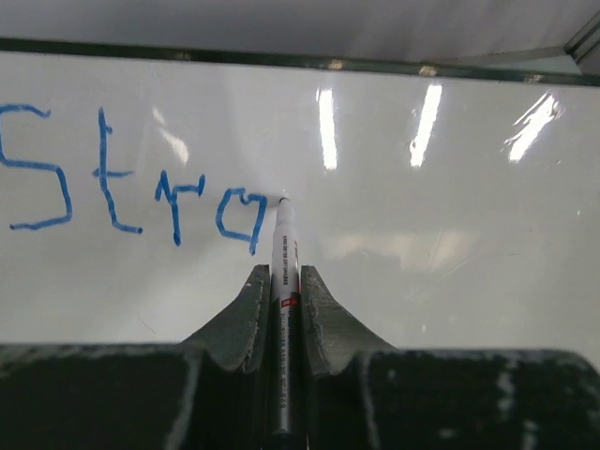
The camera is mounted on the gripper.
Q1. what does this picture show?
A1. a black gripper holds a slim white pen-like object up against a shiny white board that has blue handwritten letters on it.

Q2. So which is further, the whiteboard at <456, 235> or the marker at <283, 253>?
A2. The whiteboard.

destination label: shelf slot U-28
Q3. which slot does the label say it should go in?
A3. it should go in slot U-28.

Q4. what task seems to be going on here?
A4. writing on a whiteboard

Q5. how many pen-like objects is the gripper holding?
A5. just one

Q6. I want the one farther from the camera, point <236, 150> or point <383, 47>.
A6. Point <383, 47> is the more distant one.

